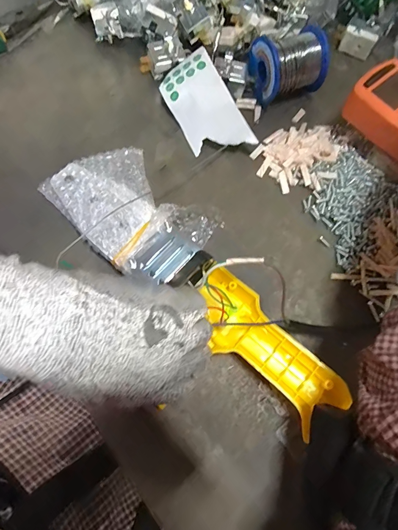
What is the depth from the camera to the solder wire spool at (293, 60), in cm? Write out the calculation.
Opposite edges: (248, 75), (329, 51)
True size across the line of sight ≈ 9.3 cm
Size in the image = √((329 - 248)² + (75 - 51)²) = 84 px
Focal length ≈ 330 px
Depth = focal length · true size / size in the image = 330 · 9.3 / 84 = 36.5 cm
